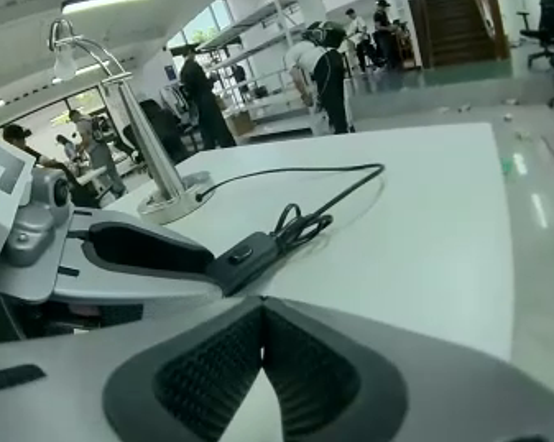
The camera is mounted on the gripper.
What depth would a depth sensor at the camera report for the spot at column 87, row 25? In cm, please. Round it. Answer in JSON.
=> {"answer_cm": 239}
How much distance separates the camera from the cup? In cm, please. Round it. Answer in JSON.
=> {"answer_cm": null}
Find a switch. Give the pixel, then the depth in cm. Answer in JSON.
=> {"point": [245, 250], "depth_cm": 19}
